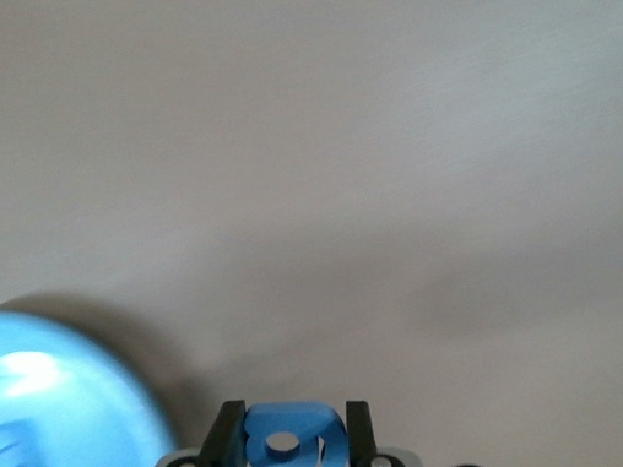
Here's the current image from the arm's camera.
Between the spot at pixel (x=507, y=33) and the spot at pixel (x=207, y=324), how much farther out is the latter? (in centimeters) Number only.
3.4
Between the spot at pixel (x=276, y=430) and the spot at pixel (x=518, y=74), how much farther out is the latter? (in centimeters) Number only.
7.2
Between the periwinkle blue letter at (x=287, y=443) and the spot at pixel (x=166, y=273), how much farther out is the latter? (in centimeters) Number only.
9.7
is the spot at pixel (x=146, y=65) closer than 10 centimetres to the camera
Nope.
